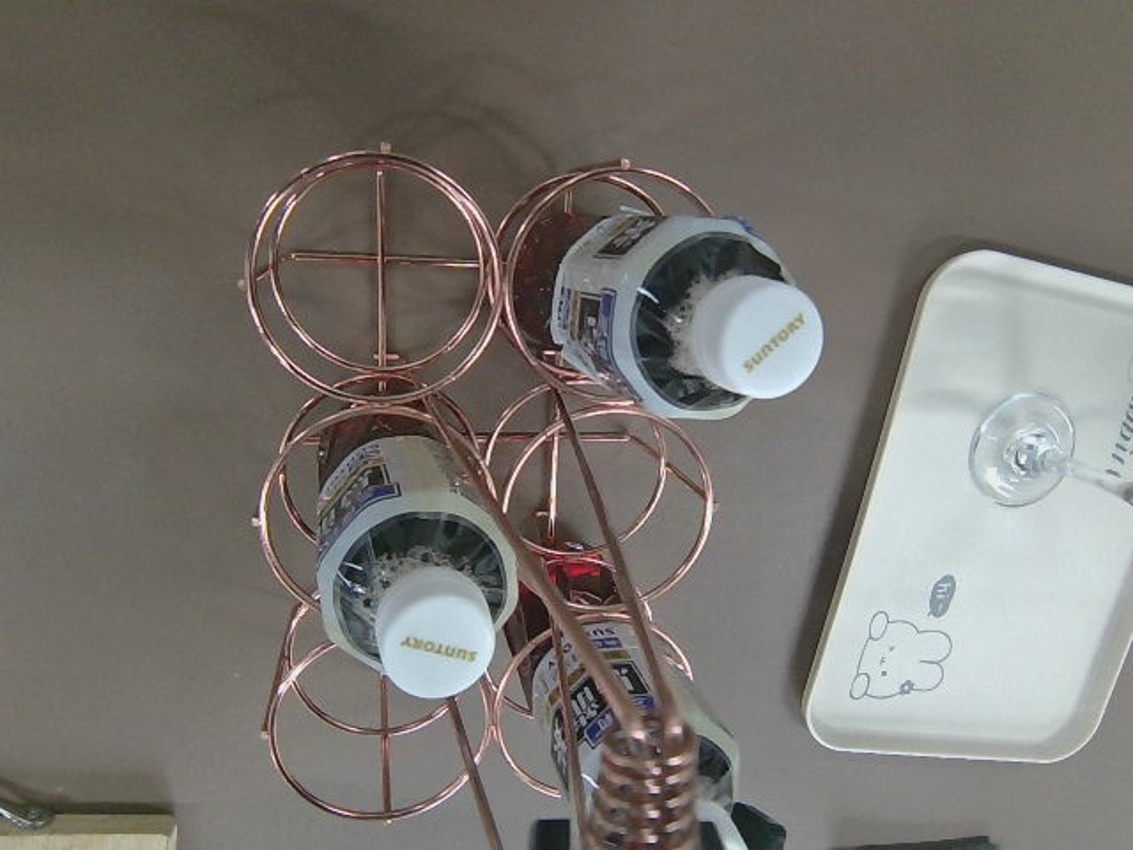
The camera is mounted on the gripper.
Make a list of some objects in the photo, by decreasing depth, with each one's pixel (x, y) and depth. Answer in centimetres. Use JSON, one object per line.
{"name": "white tray", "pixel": [962, 624], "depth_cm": 51.6}
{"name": "clear wine glass", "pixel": [1024, 447], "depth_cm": 48.9}
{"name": "copper wire bottle rack", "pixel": [570, 470], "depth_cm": 43.8}
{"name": "bottle with white cap", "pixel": [448, 542], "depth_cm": 26.2}
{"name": "bottle with white cap", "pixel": [684, 316], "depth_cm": 25.6}

